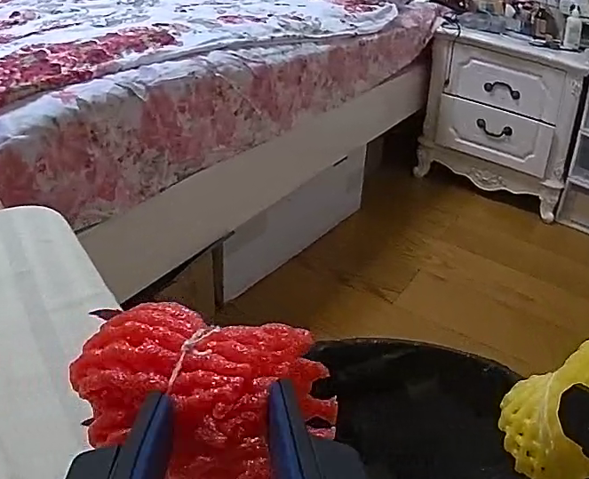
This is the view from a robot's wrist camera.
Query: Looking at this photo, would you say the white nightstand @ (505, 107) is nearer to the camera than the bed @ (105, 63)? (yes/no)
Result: No.
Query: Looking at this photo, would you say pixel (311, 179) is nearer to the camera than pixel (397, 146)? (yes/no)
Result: Yes.
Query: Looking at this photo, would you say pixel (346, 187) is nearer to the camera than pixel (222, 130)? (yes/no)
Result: No.
